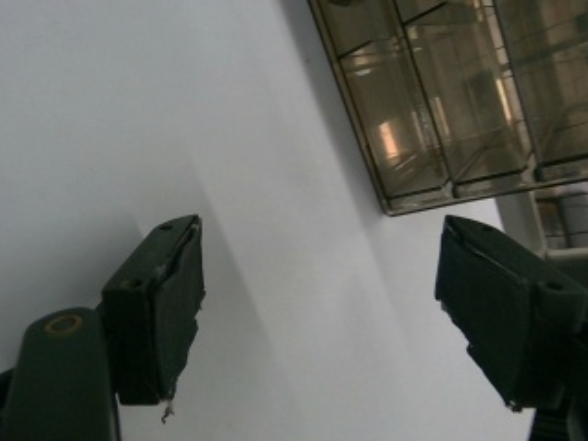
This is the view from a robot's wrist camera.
### Please report the distance between the lens and the box at column 487, row 94. Report lengths in centimeters.
Maybe 16 centimetres.

### Say how far the box at column 487, row 94 is from the spot at column 78, row 236. Report lengths in centimeters.
Somewhere around 15 centimetres.

### Using depth, how far is the spot at column 226, row 276 from the spot at column 135, row 146? Report lengths in centimeters.
Roughly 5 centimetres.

